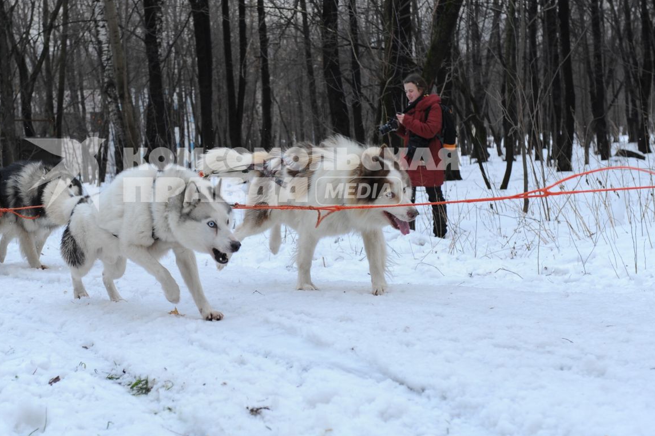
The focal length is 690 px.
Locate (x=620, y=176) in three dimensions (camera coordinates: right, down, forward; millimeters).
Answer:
(5207, -774, 13115)

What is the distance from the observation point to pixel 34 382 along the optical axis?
349 cm

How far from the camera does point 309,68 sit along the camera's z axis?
23184mm

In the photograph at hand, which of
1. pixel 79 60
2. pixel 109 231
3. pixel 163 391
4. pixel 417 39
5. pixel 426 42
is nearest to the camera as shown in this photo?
pixel 163 391

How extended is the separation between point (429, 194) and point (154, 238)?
429cm

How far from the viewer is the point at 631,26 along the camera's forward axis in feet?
83.8

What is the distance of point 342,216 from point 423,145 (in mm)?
2283

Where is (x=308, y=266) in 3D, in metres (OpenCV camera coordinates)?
(-0.18, 0.41, 5.99)

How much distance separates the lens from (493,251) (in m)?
7.67

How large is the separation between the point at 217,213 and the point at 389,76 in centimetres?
640

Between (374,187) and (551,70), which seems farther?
(551,70)

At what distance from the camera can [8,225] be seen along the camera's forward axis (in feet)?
25.5

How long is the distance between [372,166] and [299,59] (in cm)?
2084

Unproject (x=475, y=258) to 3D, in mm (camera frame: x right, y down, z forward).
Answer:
(1512, 411, 7427)

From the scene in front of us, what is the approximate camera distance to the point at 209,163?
7820 millimetres

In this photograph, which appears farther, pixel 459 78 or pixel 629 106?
pixel 629 106

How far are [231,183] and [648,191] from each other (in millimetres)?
5684

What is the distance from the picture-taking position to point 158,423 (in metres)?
3.04

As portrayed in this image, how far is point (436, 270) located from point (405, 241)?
161cm

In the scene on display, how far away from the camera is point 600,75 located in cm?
2268

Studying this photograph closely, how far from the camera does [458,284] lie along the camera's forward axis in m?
6.15

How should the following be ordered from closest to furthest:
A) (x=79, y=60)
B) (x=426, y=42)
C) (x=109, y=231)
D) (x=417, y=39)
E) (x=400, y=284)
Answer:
(x=109, y=231) < (x=400, y=284) < (x=417, y=39) < (x=426, y=42) < (x=79, y=60)

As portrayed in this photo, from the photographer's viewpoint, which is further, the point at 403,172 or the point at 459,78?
the point at 459,78
